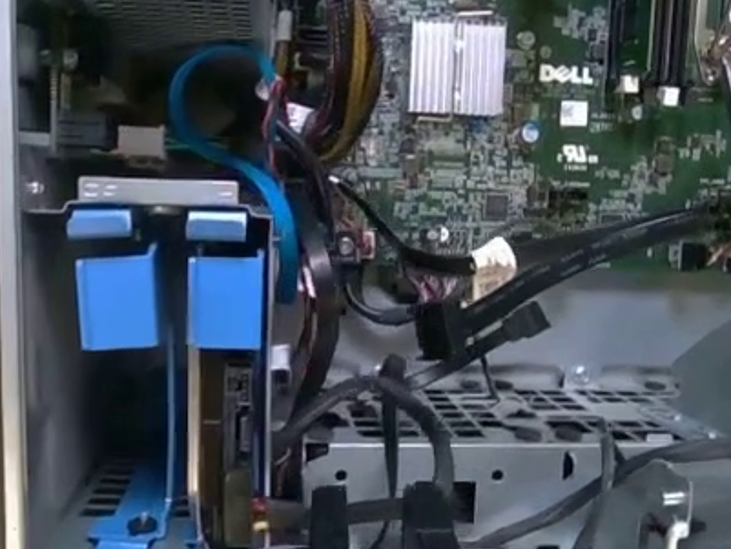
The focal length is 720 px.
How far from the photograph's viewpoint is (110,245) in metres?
0.204

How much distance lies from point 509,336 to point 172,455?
0.530ft

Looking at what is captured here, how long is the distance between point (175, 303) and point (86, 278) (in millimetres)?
29

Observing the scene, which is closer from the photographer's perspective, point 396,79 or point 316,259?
point 316,259

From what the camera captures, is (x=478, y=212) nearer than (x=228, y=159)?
No

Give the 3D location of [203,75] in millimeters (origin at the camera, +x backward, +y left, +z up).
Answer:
(-266, 60, 74)

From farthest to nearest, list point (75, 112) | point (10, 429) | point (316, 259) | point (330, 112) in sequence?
point (330, 112), point (316, 259), point (75, 112), point (10, 429)

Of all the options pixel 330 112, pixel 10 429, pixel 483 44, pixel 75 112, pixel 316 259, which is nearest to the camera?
pixel 10 429

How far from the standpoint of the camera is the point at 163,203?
19.8cm

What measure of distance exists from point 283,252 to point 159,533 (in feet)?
0.337

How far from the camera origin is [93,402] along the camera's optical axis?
0.910 feet

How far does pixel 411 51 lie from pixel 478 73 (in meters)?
0.032

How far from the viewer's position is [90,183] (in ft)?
0.640

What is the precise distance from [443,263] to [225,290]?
0.162 metres

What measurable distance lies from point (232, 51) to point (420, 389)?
0.179 metres

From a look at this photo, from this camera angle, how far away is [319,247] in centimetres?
24.2

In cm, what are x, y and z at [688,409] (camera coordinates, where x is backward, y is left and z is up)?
(-32.6, -14.3, -6.0)

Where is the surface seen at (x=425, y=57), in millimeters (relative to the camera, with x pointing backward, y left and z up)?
(-333, -27, 99)

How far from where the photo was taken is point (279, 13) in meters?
0.324

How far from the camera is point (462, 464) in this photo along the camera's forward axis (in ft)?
0.912

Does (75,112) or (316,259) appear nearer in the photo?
(75,112)

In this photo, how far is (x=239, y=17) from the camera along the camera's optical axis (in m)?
0.217

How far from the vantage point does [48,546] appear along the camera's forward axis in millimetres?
220
